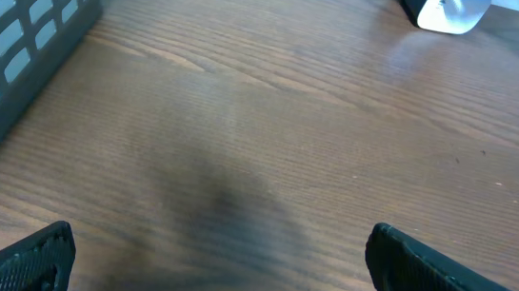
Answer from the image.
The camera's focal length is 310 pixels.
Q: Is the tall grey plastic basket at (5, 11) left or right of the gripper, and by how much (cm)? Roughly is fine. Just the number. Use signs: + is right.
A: -12
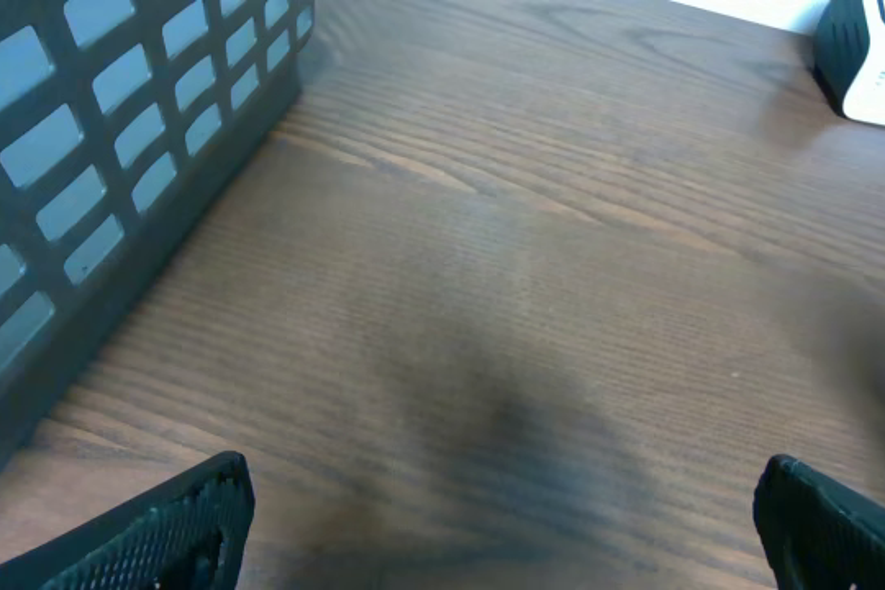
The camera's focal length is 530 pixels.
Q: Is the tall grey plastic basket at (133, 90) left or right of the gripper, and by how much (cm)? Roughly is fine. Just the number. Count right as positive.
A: -12
